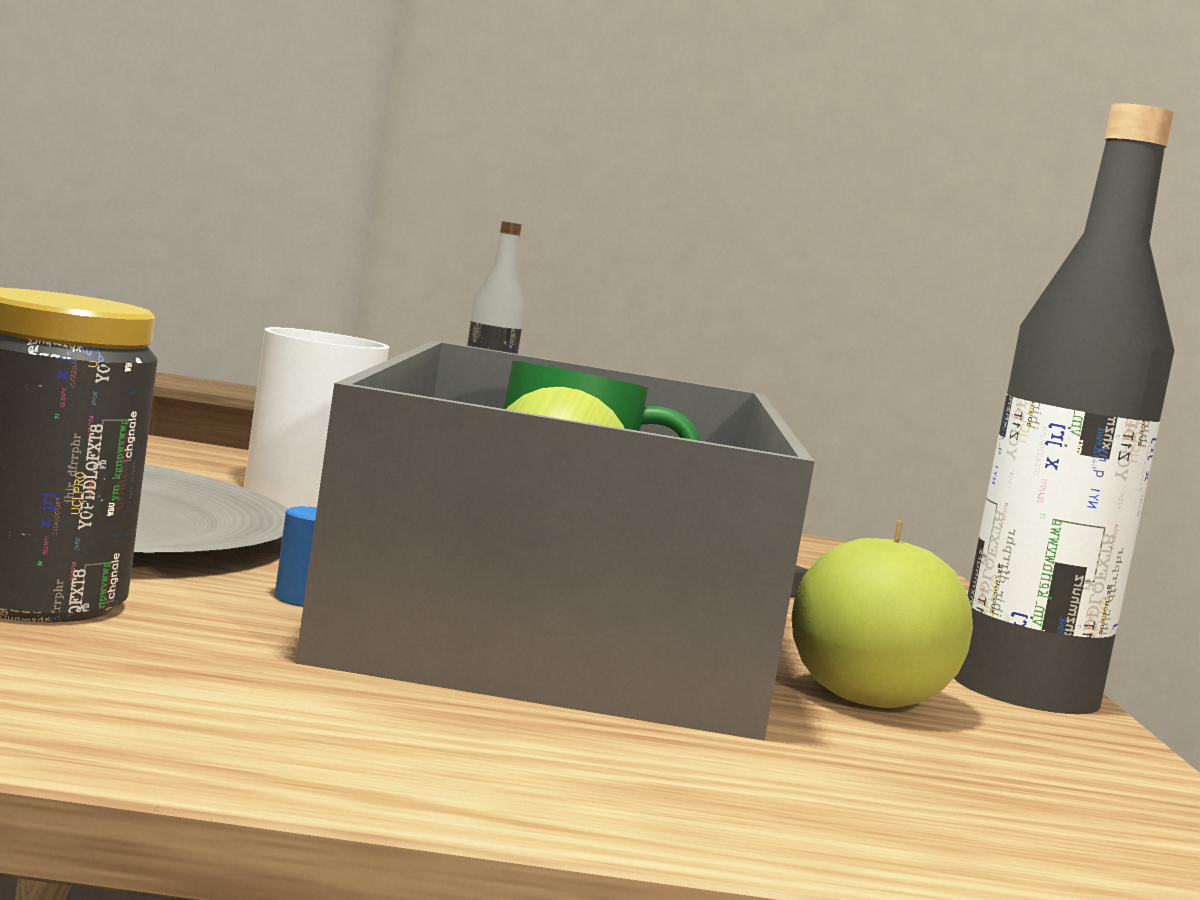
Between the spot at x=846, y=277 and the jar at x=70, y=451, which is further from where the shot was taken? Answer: spot at x=846, y=277
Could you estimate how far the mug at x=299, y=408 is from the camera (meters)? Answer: 0.99
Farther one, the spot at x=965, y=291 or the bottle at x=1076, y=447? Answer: spot at x=965, y=291
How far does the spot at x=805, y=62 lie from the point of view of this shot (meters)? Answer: 3.73
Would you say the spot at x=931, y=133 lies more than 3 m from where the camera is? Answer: yep
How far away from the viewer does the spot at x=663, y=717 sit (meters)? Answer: 0.67
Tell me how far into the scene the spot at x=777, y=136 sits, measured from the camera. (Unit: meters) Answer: 3.78
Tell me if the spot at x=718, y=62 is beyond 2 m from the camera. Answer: yep
